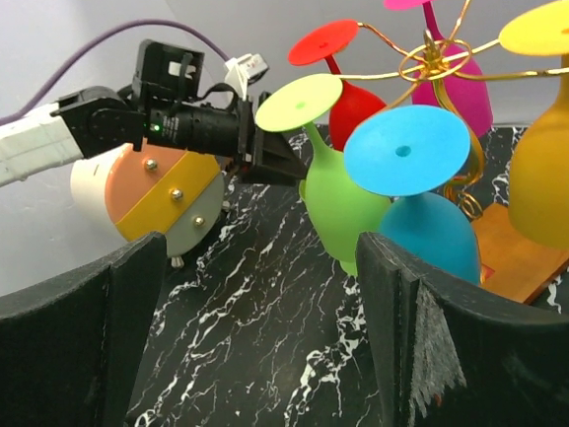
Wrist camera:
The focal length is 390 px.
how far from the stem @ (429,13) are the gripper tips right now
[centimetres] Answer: 33.3 centimetres
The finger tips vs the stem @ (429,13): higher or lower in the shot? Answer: lower
